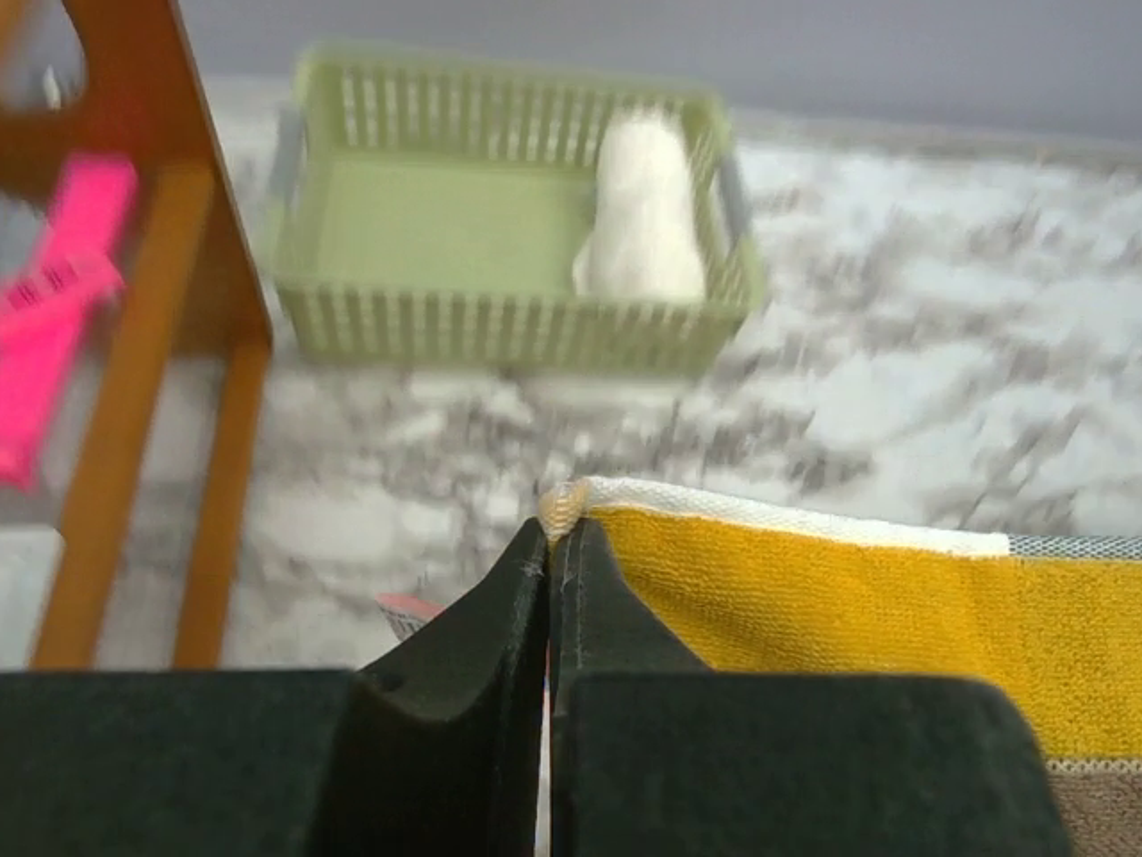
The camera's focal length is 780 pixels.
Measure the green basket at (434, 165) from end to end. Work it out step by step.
Actual span ≈ 29.2 cm
Edges: (274, 202), (748, 223)
Span in pixels = sqrt((748 - 274)^2 + (223 - 202)^2) = 474 px
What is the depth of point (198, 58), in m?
0.587
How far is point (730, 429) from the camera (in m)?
0.518
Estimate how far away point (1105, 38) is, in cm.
66.7
